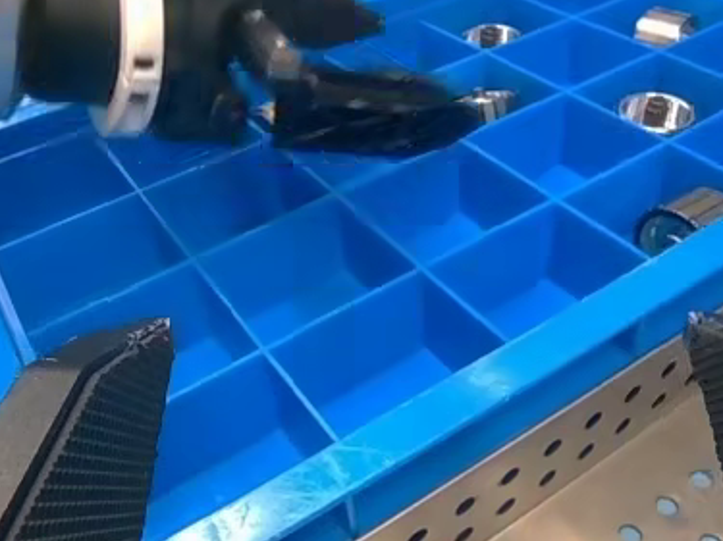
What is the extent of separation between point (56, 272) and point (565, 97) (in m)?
0.220

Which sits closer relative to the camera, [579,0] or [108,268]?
[108,268]

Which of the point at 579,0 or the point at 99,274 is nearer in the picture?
the point at 99,274

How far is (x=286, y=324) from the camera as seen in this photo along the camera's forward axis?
0.932 feet

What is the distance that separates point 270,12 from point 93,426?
0.191 m

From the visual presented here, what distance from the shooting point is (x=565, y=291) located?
0.284 meters

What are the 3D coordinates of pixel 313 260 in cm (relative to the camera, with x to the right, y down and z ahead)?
(-1.9, -0.4, 29.0)

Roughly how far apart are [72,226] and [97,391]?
0.724 feet

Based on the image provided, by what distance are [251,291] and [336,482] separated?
0.395 ft

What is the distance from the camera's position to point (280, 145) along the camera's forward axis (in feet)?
0.822

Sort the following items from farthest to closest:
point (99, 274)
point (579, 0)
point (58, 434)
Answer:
point (579, 0) → point (99, 274) → point (58, 434)

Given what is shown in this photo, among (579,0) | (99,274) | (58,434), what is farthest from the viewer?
(579,0)

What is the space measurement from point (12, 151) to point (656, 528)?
26.6 centimetres

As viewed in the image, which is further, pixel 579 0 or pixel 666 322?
pixel 579 0

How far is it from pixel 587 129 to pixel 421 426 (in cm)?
19.4

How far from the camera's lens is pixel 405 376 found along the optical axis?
26.4cm

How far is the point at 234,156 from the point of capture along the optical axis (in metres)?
0.308

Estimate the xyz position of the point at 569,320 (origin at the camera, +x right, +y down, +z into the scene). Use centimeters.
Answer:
(5.5, 1.3, 20.6)

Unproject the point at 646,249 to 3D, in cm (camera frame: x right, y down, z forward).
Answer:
(10.4, -0.8, 28.2)

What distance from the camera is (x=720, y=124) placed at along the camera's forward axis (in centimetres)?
30.6

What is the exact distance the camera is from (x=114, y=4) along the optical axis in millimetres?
215

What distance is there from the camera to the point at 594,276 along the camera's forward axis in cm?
27.1

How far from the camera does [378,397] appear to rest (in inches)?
10.24
